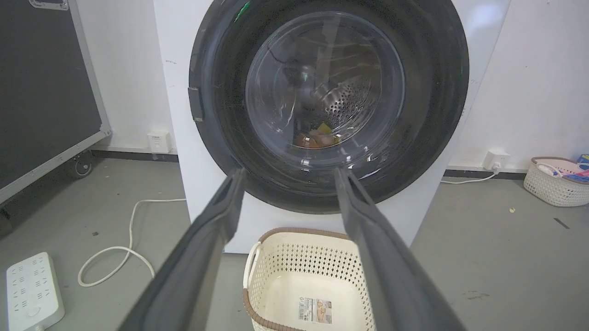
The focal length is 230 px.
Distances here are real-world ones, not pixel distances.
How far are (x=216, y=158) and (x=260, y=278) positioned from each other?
0.321 meters

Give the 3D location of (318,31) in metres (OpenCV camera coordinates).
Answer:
(0.045, -0.229, 0.398)

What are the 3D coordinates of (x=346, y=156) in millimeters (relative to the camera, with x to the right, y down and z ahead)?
(121, -7, 517)

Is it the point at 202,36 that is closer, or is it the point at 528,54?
the point at 202,36

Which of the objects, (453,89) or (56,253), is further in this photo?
(56,253)

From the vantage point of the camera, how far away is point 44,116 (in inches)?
29.70

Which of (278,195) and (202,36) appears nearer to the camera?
(202,36)

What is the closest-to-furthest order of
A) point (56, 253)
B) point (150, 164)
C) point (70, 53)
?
point (56, 253), point (70, 53), point (150, 164)

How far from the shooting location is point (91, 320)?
19.60 inches

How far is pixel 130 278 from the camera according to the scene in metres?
0.599

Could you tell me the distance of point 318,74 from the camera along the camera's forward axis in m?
0.451

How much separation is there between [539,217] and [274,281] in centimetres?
114.5

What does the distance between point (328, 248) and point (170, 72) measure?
1.788 ft

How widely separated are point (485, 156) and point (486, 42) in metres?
0.983

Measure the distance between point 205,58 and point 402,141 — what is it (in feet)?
1.304

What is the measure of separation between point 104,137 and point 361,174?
3.951 feet

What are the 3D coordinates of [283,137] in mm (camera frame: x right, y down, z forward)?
(-22, -51, 514)

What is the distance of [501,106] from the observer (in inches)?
39.18

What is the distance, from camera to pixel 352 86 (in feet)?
1.496

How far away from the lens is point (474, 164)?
113.7 centimetres

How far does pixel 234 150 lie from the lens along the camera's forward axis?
1.521 ft

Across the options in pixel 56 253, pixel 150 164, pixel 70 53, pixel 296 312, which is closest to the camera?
pixel 296 312

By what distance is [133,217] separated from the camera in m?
0.804
